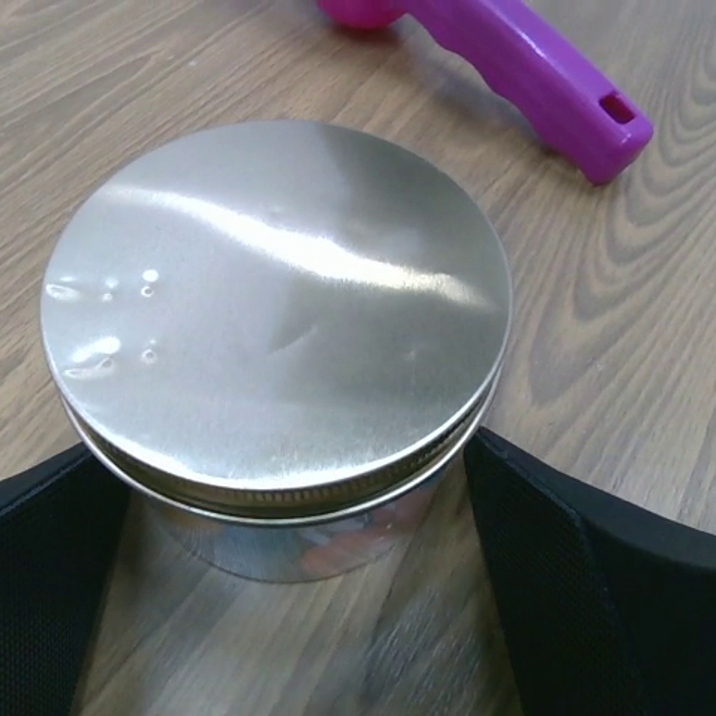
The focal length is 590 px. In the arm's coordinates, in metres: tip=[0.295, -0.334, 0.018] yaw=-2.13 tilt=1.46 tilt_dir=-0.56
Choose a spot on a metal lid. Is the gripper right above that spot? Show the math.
Metal lid: at (276, 299)
Spot straight below the gripper: (296, 438)
Offset right in the picture ≈ -0.001 m
Offset up in the picture ≈ -0.003 m
Picture right, in the arm's axes = (cos(yaw), sin(yaw)) = (cos(-2.13), sin(-2.13)) = (-0.531, -0.848)
Picture up, in the arm's axes = (-sin(yaw), cos(yaw)) = (0.848, -0.531)
Move = offset right × picture right + offset up × picture up = -0.001 × (-0.531, -0.848) + (-0.003) × (0.848, -0.531) = (-0.002, 0.002) m
New position = tip + move = (0.295, -0.334) + (-0.002, 0.002) = (0.293, -0.332) m
Distance to move = √((-0.002)² + 0.002²) = 0.003 m
Lined up (within 0.02 m)? 0.003 < 0.02, so yes
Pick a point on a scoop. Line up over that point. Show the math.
Scoop: at (528, 63)
Spot straight below the gripper: (296, 438)
Offset right in the picture ≈ 0.080 m
Offset up in the picture ≈ 0.138 m
Picture right, in the arm's axes = (cos(yaw), sin(yaw)) = (cos(-2.13), sin(-2.13)) = (-0.531, -0.848)
Picture up, in the arm's axes = (-sin(yaw), cos(yaw)) = (0.848, -0.531)
Move = offset right × picture right + offset up × picture up = 0.080 × (-0.531, -0.848) + 0.138 × (0.848, -0.531) = (0.075, -0.141) m
New position = tip + move = (0.295, -0.334) + (0.075, -0.141) = (0.370, -0.475) m
Distance to move = √(0.075² + (-0.141)²) = 0.160 m
Already lined up (within 0.02 m)? 0.160 ≥ 0.02, so no
